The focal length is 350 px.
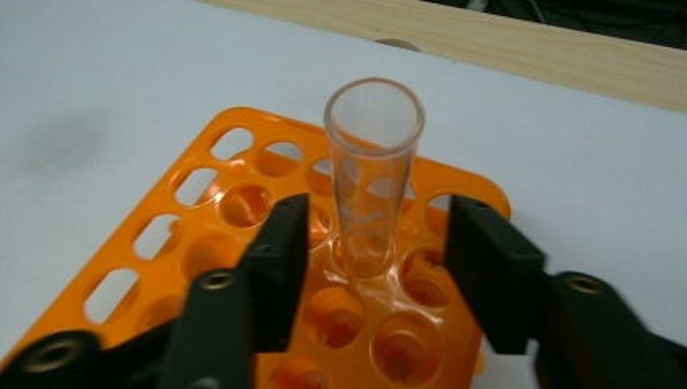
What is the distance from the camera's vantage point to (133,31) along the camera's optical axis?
27.7cm

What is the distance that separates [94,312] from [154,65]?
6.90 inches

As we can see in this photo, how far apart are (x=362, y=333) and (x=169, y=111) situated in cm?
19.5

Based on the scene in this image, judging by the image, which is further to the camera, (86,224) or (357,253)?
(86,224)

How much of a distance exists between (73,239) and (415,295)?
0.174 m

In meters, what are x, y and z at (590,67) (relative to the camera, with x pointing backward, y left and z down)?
(-0.246, -0.175, -0.091)

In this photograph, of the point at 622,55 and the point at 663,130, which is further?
the point at 622,55

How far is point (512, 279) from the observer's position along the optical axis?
0.066 meters

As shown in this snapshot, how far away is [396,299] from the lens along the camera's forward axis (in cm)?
10.3

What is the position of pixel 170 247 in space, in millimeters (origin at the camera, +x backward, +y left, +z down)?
(-120, 59, 18)

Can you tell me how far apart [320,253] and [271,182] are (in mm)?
34

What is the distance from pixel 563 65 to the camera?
0.249 meters

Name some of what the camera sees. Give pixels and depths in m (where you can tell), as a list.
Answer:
- clear uncapped test tube (373,174)
- orange plastic rack (201,235): 0.119 m

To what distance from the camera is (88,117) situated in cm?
22.7

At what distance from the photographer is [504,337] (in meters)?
0.069

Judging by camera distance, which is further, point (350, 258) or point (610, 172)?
point (610, 172)

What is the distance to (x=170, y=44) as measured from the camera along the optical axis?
0.865 feet

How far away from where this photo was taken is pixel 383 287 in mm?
105
